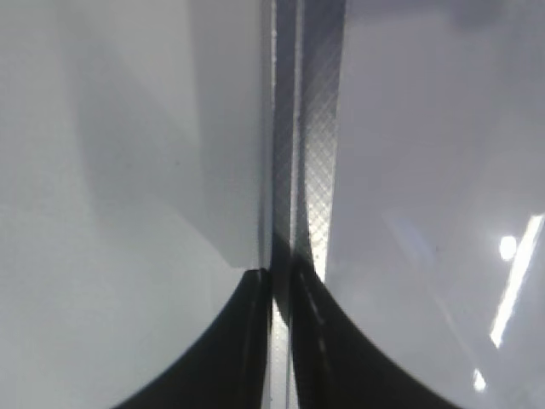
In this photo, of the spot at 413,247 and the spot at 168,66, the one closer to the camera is the spot at 168,66.
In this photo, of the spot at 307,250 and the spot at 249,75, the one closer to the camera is the spot at 249,75.
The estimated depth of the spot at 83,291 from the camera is 0.134 m.
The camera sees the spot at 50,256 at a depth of 0.127 m.
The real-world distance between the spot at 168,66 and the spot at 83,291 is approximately 0.079 m.
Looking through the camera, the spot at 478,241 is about 0.122 m away.
